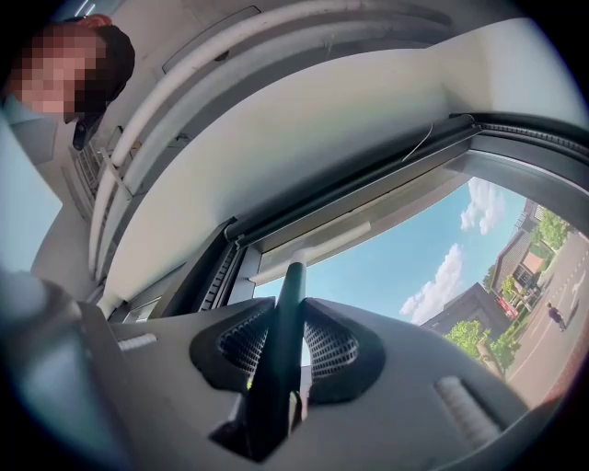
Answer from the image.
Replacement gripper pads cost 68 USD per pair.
[request] Depth estimate for the spot at pixel (310,205), please. Reply in plain English.
[reply] Measured from the camera, the spot at pixel (310,205) is 0.259 m away.
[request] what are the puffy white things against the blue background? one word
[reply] Clouds
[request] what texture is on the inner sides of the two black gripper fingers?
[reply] They have a fine mesh-like grid of small bumps or holes.
[request] What is the distance between the camera and the squeegee near (282,354)? Reply in plain English.
[reply] Along the camera's viewing axis, the squeegee near (282,354) is 0.073 m out.
[request] distance the squeegee near (282,354) and the spot at pixel (312,217)
Reply in plain English.
[reply] The 3D distance between the squeegee near (282,354) and the spot at pixel (312,217) comes to 0.253 m.
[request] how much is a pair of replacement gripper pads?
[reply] A pair costs 68 USD.
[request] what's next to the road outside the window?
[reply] Buildings and green trees are next to the road.
